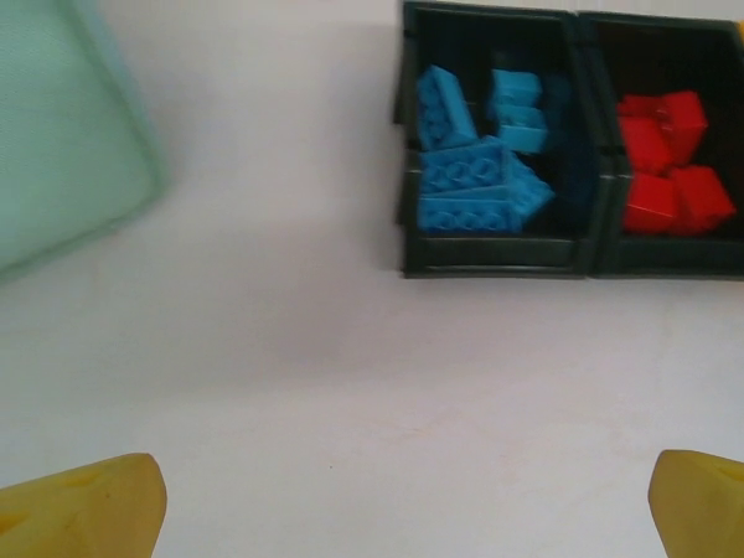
- Tell me whether the jaws would still fall short of the black bin seen at (494, 149) once pushed 300 mm along their axis.
(a) No
(b) Yes
- a
- Robot, how far are your fingertips from the mint-green zip case seen at (62, 137)?
(a) 256 mm
(b) 163 mm
- a
- Shift the hand to face the black bin seen at (494, 149): how much over and up or down?
(a) left by 59 mm / up by 21 mm
(b) right by 59 mm / down by 21 mm
(c) right by 59 mm / up by 21 mm
(d) left by 59 mm / down by 21 mm
- c
